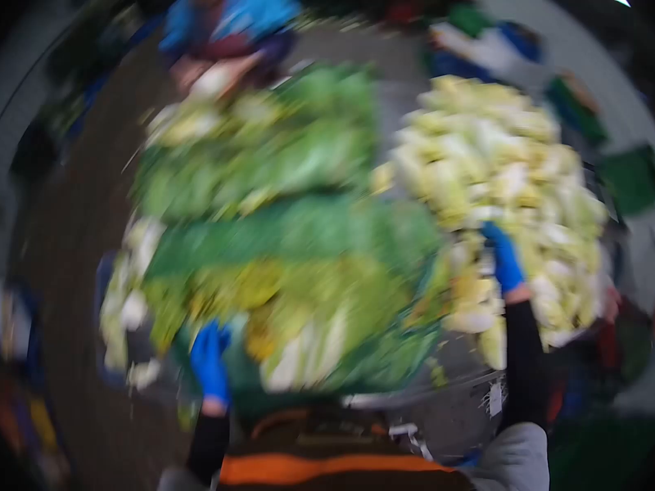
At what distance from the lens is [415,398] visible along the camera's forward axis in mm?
587

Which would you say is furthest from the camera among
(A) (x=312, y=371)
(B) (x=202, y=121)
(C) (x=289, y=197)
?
(B) (x=202, y=121)

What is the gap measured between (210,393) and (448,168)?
31.49 inches

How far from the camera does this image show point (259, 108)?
2.353 ft

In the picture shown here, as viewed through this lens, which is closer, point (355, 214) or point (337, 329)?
point (337, 329)

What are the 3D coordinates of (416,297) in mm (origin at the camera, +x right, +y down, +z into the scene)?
(184, 109, 492)

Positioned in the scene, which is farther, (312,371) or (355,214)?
(355,214)

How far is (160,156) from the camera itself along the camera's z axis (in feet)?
2.056

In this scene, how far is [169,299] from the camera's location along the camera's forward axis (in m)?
0.487

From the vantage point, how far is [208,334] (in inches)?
15.34

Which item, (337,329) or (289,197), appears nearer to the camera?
(337,329)

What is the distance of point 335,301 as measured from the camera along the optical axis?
0.509 m

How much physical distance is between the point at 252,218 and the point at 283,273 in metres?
0.147

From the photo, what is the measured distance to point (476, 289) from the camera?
595 mm

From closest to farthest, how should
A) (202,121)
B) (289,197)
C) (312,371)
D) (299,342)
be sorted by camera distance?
(312,371)
(299,342)
(289,197)
(202,121)

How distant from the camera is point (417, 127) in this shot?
702 millimetres

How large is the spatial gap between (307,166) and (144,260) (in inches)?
21.56

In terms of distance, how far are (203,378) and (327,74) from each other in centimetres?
87.7

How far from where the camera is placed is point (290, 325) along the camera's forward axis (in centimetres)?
52.5

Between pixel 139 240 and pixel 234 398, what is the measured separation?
0.532m

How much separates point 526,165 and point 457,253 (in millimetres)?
380

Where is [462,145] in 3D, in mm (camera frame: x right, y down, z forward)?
(411, -302, 640)

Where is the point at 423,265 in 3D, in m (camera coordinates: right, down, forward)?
(0.212, 0.046, 0.525)
